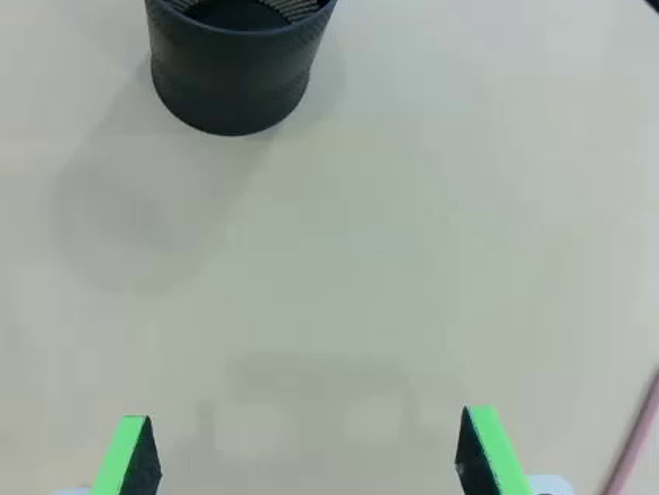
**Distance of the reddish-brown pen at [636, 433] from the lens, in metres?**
0.295 metres

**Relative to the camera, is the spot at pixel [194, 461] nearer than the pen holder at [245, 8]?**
yes

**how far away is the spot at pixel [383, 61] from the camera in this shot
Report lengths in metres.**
0.301 metres

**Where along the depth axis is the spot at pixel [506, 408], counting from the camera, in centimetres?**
28.2 centimetres

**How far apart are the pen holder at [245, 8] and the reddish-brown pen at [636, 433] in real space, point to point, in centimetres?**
33.1 centimetres

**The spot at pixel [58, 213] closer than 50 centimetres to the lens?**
yes

